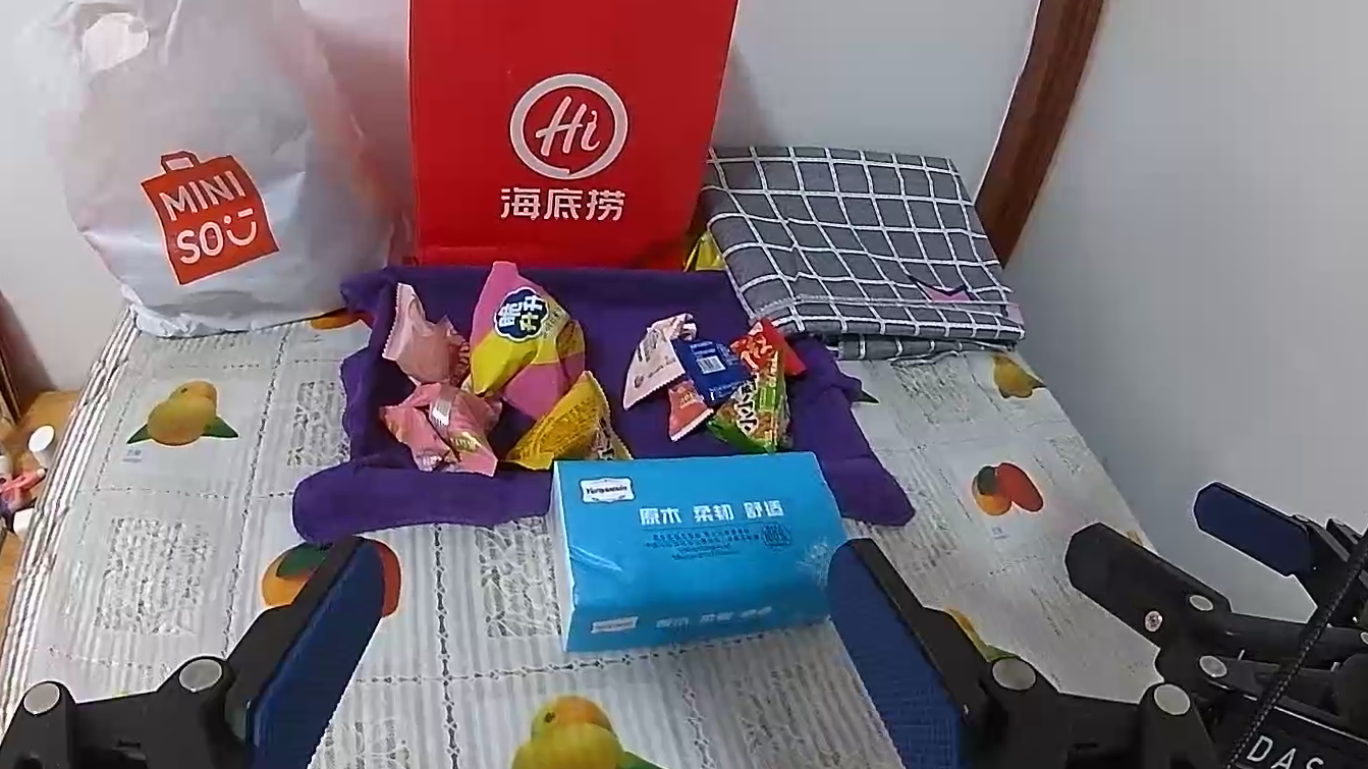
If a printed copy of the photo were rotated by 180 degrees once, where would the white Minisou bag at pixel <207, 144> be, left or right?

Right.

If a spotlight crossed the photo starting at the right edge, would it light the purple cloth at pixel <376, 488> after or before lighting the centre?

After.

